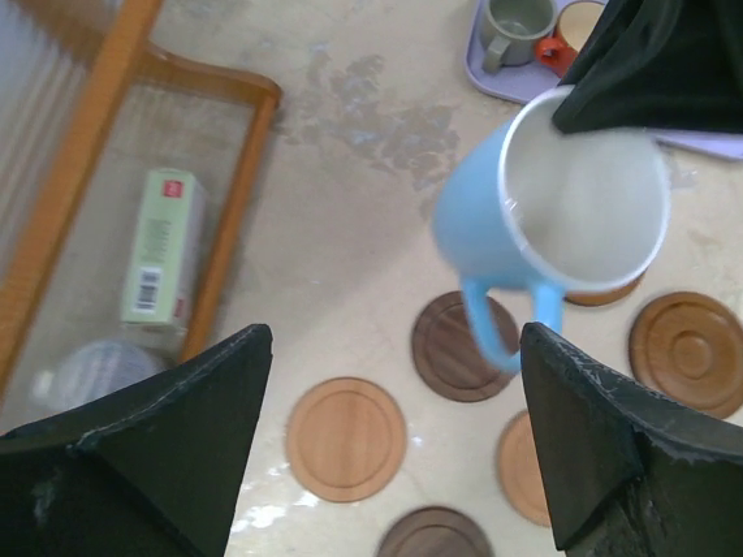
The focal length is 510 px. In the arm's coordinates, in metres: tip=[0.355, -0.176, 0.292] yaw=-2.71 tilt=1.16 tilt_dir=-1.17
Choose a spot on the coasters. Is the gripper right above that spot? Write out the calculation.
Coasters: pixel (345, 437)
Going straight down, the gripper lands at: (389, 391)
Gap right in the image ≈ -0.034 m
Gap up in the image ≈ -0.035 m
Image right, in the arm's axes = (cos(yaw), sin(yaw)) = (cos(-2.71), sin(-2.71)) = (-0.908, -0.418)
Image up, in the arm's axes = (-sin(yaw), cos(yaw)) = (0.418, -0.908)
Move = gap right · image right + gap up · image up = -0.034 · (-0.908, -0.418) + (-0.035) · (0.418, -0.908) = (0.016, 0.046) m
New position = tip + move = (0.355, -0.176) + (0.016, 0.046) = (0.371, -0.130) m
Distance to move = √(0.016² + 0.046²) = 0.049 m
Lined up (within 0.02 m)? 0.049 ≥ 0.02, so no
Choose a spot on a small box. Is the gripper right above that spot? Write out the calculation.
Small box: pixel (163, 245)
Going straight down, the gripper lands at: (389, 391)
Gap right in the image ≈ -0.163 m
Gap up in the image ≈ 0.095 m
Image right, in the arm's axes = (cos(yaw), sin(yaw)) = (cos(-2.71), sin(-2.71)) = (-0.908, -0.418)
Image up, in the arm's axes = (-sin(yaw), cos(yaw)) = (0.418, -0.908)
Move = gap right · image right + gap up · image up = -0.163 · (-0.908, -0.418) + 0.095 · (0.418, -0.908) = (0.188, -0.018) m
New position = tip + move = (0.355, -0.176) + (0.188, -0.018) = (0.543, -0.194) m
Distance to move = √(0.188² + (-0.018)²) = 0.189 m
Lined up (within 0.02 m)? 0.189 ≥ 0.02, so no
